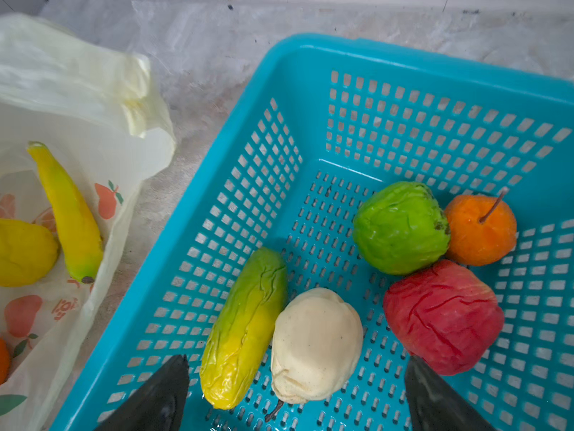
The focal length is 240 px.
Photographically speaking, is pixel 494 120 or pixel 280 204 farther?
pixel 280 204

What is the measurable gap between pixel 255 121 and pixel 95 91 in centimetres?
9.3

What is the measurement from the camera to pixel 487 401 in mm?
156

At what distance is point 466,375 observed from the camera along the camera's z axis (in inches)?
7.04

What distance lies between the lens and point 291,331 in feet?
0.528

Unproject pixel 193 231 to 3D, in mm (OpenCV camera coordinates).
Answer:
(-62, 11, 165)

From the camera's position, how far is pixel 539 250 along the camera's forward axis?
0.167 m

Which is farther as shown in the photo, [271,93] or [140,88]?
[271,93]

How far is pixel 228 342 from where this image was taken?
7.20 inches

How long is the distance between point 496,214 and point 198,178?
0.723 ft

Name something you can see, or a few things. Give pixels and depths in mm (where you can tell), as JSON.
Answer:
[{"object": "long yellow-green fruit", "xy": [243, 328], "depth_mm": 185}, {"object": "beige fruit", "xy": [316, 343], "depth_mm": 153}, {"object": "yellow fruit", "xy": [8, 252]}, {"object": "banana", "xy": [68, 212], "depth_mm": 275}]

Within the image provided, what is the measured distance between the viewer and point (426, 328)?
0.148 meters

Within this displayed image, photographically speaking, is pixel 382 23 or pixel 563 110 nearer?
pixel 563 110

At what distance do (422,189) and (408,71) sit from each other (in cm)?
7.6

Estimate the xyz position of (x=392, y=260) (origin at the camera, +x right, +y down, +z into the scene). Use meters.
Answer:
(0.079, 0.032, 0.176)

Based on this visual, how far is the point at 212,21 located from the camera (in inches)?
15.27

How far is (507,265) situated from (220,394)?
9.65 inches

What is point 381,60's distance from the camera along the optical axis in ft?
0.555
